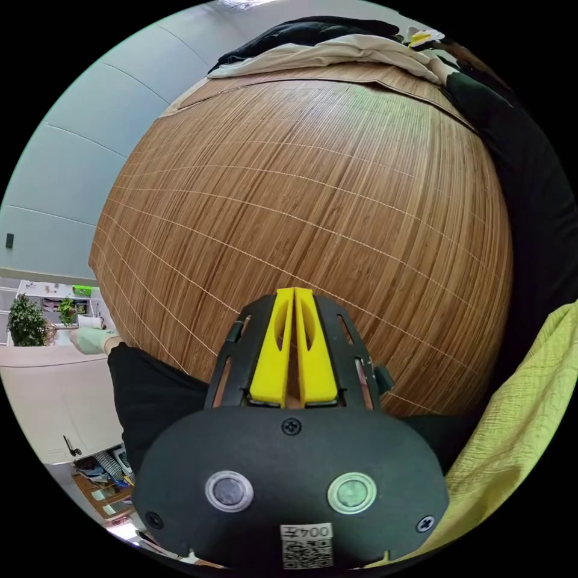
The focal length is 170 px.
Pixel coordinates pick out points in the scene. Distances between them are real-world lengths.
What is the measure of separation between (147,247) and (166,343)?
0.235 meters

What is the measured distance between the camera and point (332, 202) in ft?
0.702

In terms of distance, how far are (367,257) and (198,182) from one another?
351 millimetres

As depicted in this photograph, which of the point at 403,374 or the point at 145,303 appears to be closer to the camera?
the point at 403,374

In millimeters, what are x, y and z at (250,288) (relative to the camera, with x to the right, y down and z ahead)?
(-62, -9, 244)

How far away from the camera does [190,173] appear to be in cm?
28.5

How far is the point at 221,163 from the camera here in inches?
10.24

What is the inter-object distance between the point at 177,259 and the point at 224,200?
5.70 inches

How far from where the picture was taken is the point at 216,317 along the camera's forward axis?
258 mm

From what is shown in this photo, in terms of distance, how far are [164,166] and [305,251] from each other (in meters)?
0.516

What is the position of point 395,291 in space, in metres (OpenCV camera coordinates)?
(0.132, -0.005, 0.194)

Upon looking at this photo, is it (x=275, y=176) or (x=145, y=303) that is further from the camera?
(x=145, y=303)

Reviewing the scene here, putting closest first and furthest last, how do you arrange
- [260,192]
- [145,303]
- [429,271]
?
[429,271] < [260,192] < [145,303]

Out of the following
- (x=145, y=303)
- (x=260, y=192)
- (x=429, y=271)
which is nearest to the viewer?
(x=429, y=271)

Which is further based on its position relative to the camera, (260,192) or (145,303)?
(145,303)

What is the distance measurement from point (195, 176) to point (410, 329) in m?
0.477

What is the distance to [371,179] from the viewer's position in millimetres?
197

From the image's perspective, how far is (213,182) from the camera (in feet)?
0.865

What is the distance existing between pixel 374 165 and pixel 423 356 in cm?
28.5

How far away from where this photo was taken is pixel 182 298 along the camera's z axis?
0.280 meters

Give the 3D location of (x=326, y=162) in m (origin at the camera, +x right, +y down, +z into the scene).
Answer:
(0.052, -0.201, 0.210)

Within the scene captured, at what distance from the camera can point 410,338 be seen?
0.620ft

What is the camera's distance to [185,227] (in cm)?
28.0
